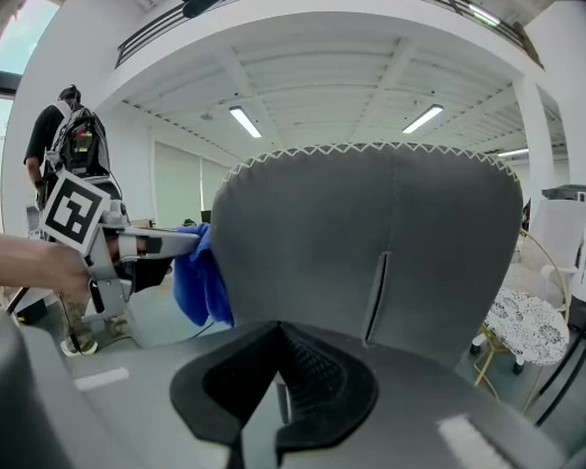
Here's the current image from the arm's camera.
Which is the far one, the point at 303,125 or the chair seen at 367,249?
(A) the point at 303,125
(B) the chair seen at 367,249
(A)
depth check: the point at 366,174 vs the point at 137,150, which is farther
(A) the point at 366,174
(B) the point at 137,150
(B)
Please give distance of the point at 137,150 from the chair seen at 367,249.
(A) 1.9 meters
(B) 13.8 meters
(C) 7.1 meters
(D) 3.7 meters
(D)
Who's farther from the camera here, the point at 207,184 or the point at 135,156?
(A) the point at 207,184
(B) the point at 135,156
(A)
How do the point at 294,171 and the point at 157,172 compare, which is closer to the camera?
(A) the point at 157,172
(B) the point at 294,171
(B)
